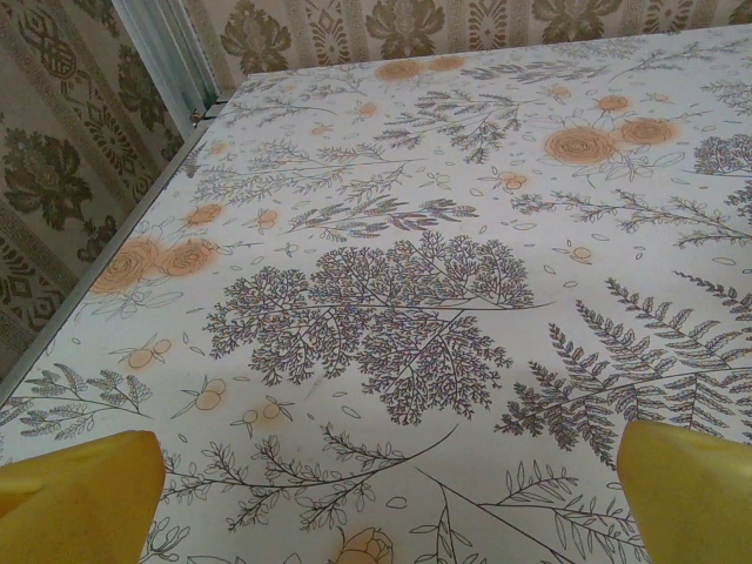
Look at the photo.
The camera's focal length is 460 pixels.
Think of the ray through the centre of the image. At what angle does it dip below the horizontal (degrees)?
46°.
